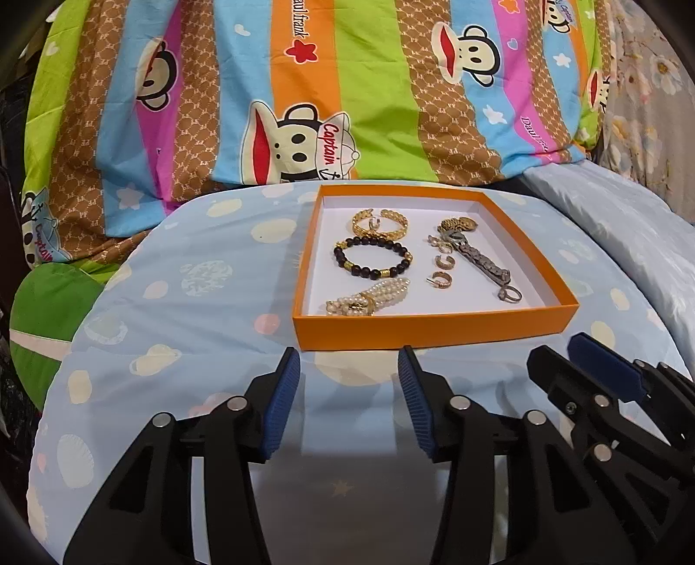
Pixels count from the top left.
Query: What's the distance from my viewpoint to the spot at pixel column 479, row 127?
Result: Around 449 millimeters
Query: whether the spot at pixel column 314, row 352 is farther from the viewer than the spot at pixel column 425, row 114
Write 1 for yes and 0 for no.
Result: 0
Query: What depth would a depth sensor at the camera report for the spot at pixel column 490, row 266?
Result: Around 216 millimeters
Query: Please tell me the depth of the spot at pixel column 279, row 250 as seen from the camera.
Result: Around 249 millimeters
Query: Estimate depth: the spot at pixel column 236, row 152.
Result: Around 416 millimeters
